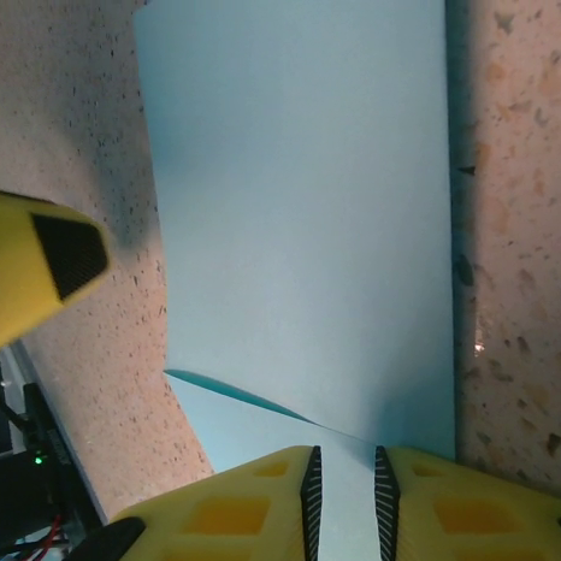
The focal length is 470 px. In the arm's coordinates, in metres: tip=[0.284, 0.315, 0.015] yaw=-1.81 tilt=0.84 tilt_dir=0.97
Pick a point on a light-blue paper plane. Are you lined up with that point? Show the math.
Light-blue paper plane: at (296, 113)
Spot straight below the gripper: (374, 455)
Offset right in the image ≈ -0.019 m
Offset up in the image ≈ 0.069 m
Image right, in the arm's axes = (cos(yaw), sin(yaw)) = (cos(-1.81), sin(-1.81)) = (-0.237, -0.972)
Image up, in the arm's axes = (-sin(yaw), cos(yaw)) = (0.972, -0.237)
Move = offset right · image right + offset up · image up = -0.019 · (-0.237, -0.972) + 0.069 · (0.972, -0.237) = (0.072, 0.002) m
Goal = tip + move = (0.284, 0.315) + (0.072, 0.002) = (0.356, 0.317) m
Distance to move = √(0.072² + 0.002²) = 0.072 m
Lined up (within 0.02 m)? 0.072 ≥ 0.02, so no
